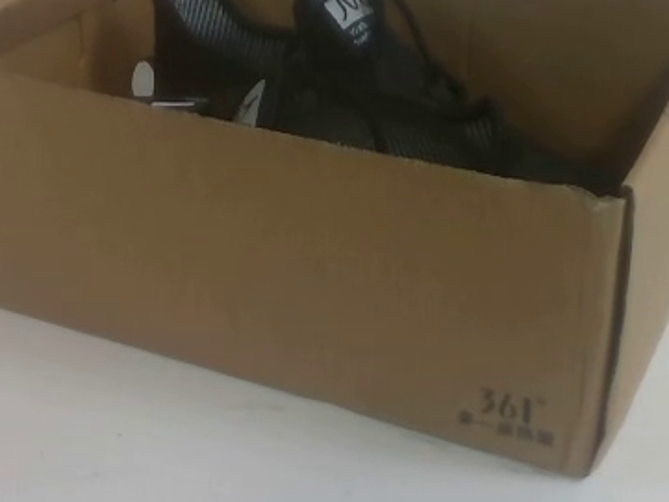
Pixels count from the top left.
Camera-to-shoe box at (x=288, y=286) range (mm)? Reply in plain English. The camera is 428 millimeters from the shoe box at (x=288, y=286).
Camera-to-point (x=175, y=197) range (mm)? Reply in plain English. The camera is 428 millimeters from point (x=175, y=197).
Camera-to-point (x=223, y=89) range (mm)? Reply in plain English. The camera is 560 millimeters from point (x=223, y=89).
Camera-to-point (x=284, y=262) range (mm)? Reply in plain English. The camera is 422 millimeters from point (x=284, y=262).
